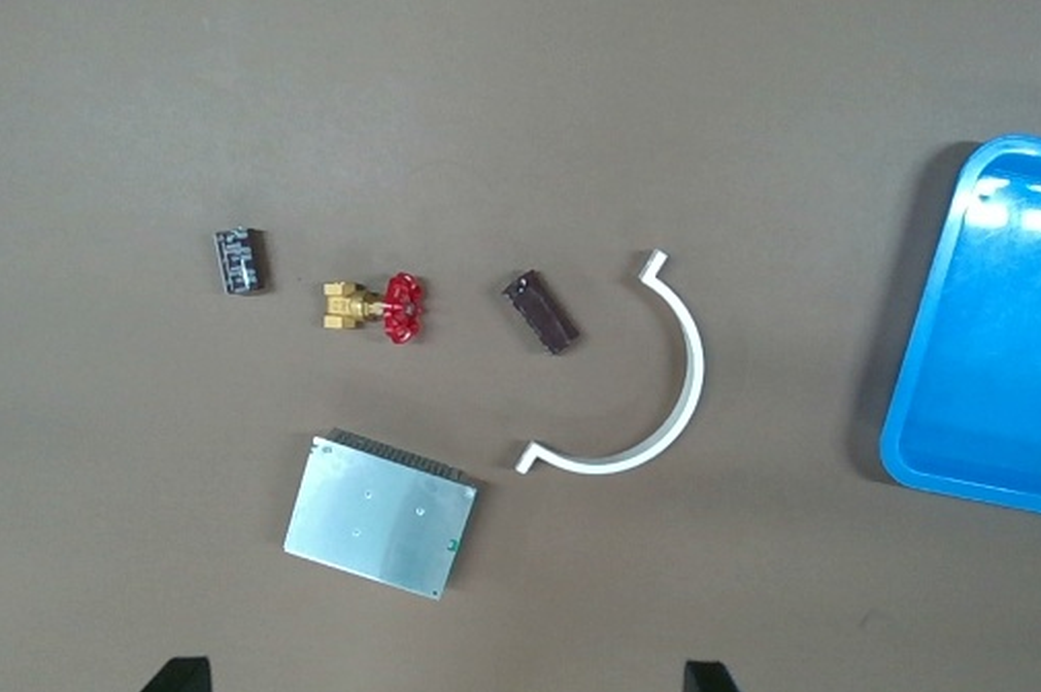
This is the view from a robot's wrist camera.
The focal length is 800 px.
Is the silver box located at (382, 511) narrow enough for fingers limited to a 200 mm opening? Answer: yes
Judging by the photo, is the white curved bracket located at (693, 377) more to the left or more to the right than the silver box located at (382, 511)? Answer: right
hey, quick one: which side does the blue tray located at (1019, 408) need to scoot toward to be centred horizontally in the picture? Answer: left
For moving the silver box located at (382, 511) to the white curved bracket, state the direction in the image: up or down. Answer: up
